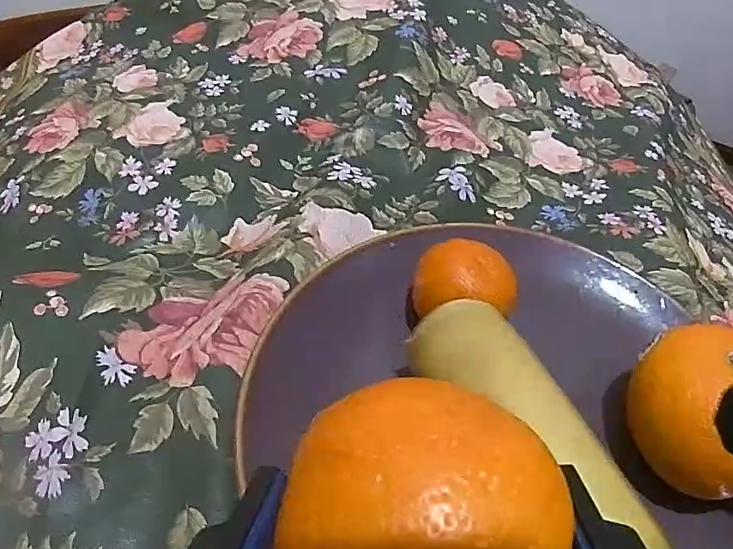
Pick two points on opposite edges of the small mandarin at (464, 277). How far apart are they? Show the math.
True size ~ 3.5 cm
Endpoints: (413, 279), (516, 277)
Size in pixels = sqrt((516 - 413)**2 + (279 - 277)**2) = 103 px
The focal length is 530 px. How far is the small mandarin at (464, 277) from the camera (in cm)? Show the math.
Distance from the camera = focal length * true size / size in pixels = 530 * 3.5 / 103 = 18.0 cm
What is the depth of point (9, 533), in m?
0.100
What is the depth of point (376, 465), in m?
0.077
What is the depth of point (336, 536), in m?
0.073
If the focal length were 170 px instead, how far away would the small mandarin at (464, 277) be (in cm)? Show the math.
Distance from the camera = focal length * true size / size in pixels = 170 * 3.5 / 103 = 5.8 cm
